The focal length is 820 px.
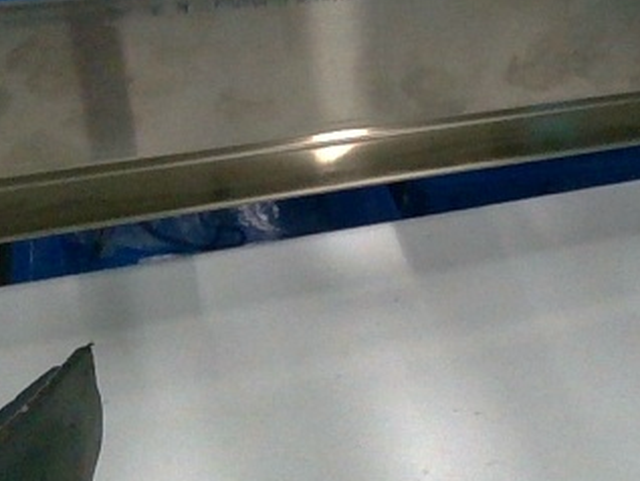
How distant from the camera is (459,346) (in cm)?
39.2

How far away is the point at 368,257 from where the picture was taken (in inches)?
16.59

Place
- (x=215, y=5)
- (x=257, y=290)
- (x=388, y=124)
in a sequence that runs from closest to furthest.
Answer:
1. (x=215, y=5)
2. (x=388, y=124)
3. (x=257, y=290)

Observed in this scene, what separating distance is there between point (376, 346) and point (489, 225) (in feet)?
0.334

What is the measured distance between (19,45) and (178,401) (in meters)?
0.173

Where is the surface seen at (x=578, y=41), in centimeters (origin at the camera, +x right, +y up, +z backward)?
(10.3, 8.0, -31.7)

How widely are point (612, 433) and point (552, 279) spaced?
3.41 inches

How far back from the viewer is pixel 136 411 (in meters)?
0.361

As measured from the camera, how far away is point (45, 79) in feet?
0.886

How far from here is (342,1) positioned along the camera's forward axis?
0.915 feet

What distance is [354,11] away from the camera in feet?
0.926

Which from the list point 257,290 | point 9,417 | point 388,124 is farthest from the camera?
point 257,290

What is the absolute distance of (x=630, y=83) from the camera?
1.116ft

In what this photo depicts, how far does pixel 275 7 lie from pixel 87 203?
10.6cm

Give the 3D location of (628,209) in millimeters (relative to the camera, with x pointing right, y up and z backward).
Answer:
(175, 18, -455)

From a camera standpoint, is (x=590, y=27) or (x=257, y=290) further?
(x=257, y=290)

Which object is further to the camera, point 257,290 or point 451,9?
point 257,290

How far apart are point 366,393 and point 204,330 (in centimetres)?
8.2

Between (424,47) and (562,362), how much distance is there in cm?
17.5

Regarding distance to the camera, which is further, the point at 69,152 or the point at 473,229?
the point at 473,229

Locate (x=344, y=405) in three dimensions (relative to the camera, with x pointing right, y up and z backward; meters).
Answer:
(0.011, -0.073, -0.369)

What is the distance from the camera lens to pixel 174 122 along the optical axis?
0.295 meters

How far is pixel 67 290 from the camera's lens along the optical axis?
0.399m
